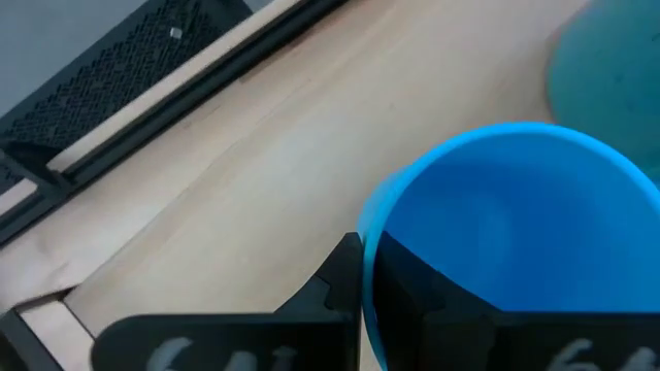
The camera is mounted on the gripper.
How far off is the point at 483,222 from whoever took this picture?
Close to 144 millimetres.
How far away from the viewer does the point at 263,203 sit?
It's 190 millimetres away.
What is the Euclidean distance between the point at 483,222 and the point at 461,228?
Around 9 millimetres, point to point.
Is it the point at 228,282 or the point at 243,49 that's farther from the camera?
The point at 243,49 is further away.
What is the depth value of the point at 434,71?
It's about 190 millimetres away.
How far is the point at 461,228 from where the picture was taken?
The point at 461,228 sits about 145 millimetres away.
